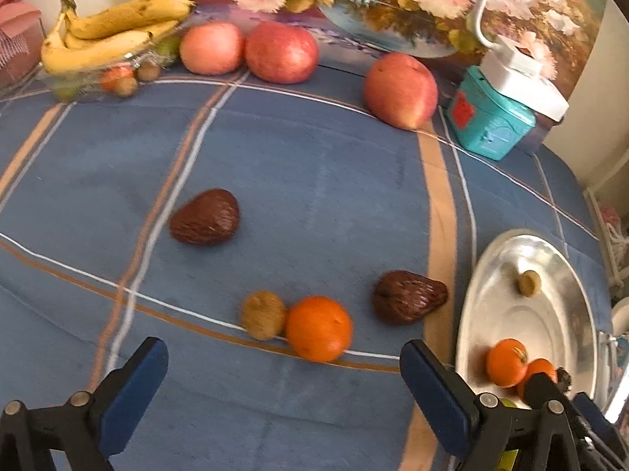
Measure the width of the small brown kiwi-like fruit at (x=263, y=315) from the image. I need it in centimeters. 2.5 centimeters
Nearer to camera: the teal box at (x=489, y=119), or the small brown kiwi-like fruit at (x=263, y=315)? the small brown kiwi-like fruit
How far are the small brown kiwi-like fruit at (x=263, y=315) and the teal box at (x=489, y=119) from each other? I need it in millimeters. 286 millimeters
